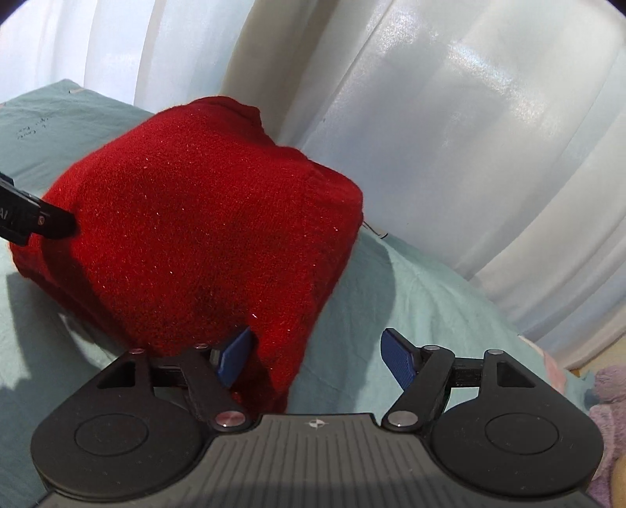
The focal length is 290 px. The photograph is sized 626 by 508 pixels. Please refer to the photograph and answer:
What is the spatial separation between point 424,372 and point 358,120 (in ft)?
1.179

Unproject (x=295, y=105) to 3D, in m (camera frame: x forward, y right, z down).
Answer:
(0.362, -0.034, -0.217)

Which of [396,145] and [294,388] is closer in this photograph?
[294,388]

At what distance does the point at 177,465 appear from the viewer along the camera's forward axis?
1.53 inches

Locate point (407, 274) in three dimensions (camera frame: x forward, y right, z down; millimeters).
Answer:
(341, 106, 14)

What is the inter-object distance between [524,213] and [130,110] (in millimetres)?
632

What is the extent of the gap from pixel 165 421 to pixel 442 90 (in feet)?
1.308

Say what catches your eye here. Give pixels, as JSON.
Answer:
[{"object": "red garment", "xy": [204, 219]}]

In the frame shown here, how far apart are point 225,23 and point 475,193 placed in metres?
0.442

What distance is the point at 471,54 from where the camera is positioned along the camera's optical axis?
0.253m

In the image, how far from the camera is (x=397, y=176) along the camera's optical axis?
0.385 metres

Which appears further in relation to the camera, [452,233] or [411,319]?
[452,233]

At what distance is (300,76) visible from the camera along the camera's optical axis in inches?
13.10

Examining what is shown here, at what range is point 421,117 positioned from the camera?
12.95 inches

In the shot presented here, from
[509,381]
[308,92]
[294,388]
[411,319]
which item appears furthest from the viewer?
[308,92]

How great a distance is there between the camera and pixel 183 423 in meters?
0.051

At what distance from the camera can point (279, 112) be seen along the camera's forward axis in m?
0.370

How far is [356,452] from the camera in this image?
47mm
